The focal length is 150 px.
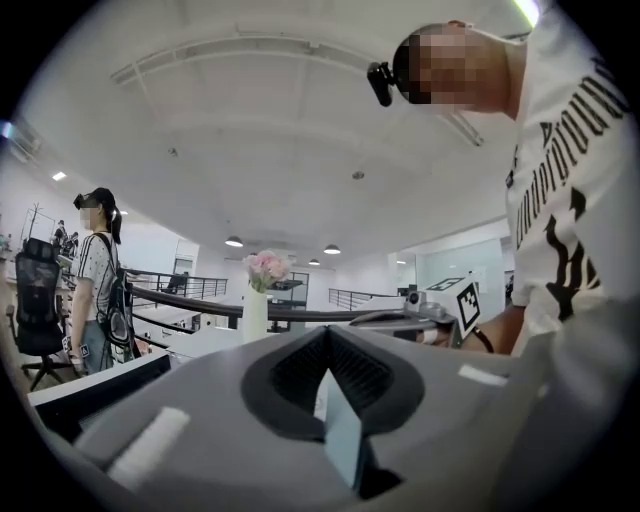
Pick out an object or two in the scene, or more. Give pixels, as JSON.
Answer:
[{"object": "black office chair", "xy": [39, 300]}]

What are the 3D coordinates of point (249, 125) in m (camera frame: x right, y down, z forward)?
(-1.103, -1.964, 1.751)

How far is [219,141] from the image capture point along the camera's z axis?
6.377ft

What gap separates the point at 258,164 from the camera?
8.521 ft

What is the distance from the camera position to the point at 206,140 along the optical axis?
1.860 m

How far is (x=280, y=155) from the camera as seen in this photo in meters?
2.408

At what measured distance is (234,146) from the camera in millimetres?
2105

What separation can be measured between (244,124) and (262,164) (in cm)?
90.8

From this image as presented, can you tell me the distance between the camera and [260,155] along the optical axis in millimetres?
2376

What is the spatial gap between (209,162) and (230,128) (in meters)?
1.055

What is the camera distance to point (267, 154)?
7.775 ft

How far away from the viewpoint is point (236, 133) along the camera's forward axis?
185.4 cm

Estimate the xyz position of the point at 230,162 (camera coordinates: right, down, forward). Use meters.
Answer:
(-1.815, -1.826, 2.457)

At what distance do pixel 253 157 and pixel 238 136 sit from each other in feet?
1.681
